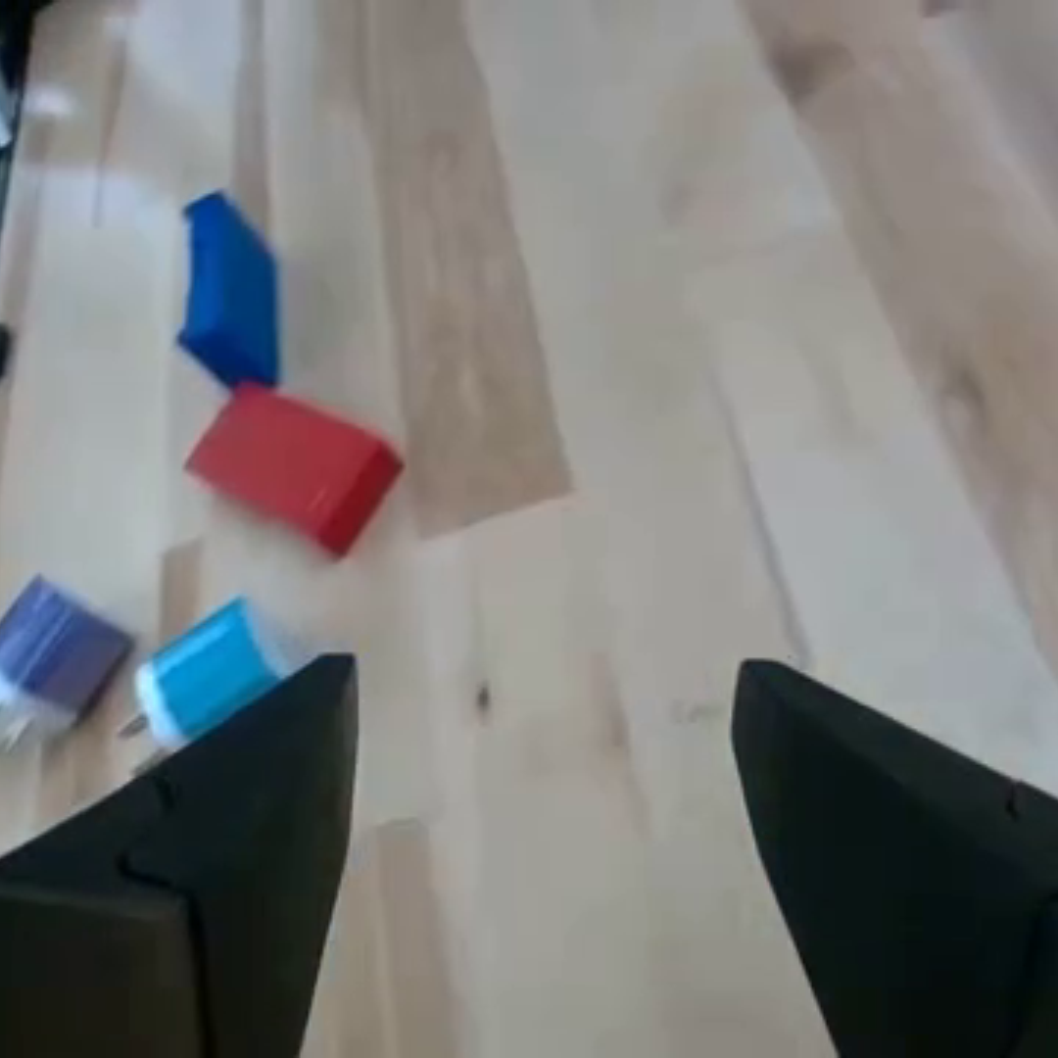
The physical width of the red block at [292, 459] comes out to 0.034 meters.
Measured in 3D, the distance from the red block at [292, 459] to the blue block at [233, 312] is 0.058 meters.
